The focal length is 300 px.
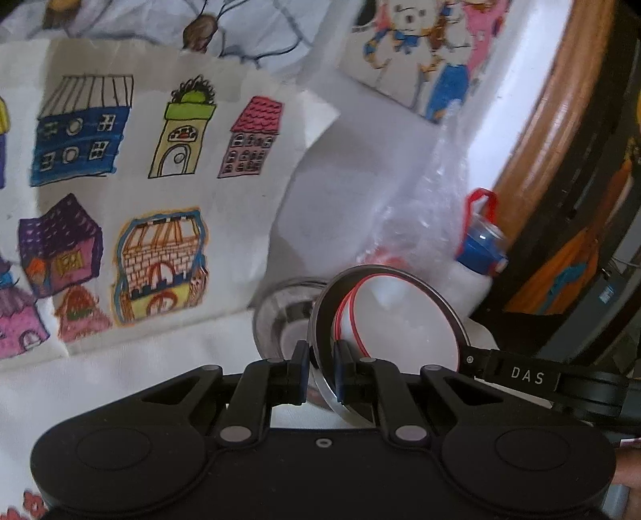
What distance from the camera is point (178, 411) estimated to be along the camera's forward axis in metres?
0.063

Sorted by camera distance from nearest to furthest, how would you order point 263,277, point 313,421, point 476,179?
point 313,421 < point 263,277 < point 476,179

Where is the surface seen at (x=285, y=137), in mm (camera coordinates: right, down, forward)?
(-28, -102, 203)

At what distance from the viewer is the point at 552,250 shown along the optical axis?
0.616 metres

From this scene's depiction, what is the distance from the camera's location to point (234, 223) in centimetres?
22.9

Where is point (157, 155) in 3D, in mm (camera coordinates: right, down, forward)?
(-100, -72, 150)

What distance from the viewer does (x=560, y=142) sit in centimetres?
31.1

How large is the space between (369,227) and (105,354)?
1.028 ft

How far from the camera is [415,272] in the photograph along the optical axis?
0.358m

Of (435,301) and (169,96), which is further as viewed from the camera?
(435,301)

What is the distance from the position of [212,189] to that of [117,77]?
10.8cm

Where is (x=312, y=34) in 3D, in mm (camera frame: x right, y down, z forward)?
(-7, -162, 152)

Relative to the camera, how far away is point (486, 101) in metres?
0.356

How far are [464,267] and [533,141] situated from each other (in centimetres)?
24.2

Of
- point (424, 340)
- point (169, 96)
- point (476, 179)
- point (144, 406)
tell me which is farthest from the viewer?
point (476, 179)

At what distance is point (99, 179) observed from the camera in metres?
0.130

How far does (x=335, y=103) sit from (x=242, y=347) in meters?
0.227

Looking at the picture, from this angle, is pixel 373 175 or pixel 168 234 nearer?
pixel 168 234

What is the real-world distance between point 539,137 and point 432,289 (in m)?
0.353

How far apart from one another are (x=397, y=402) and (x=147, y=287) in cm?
20.2

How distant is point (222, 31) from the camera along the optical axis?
11.8 cm

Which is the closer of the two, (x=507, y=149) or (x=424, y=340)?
(x=424, y=340)

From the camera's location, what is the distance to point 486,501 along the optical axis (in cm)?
3.5
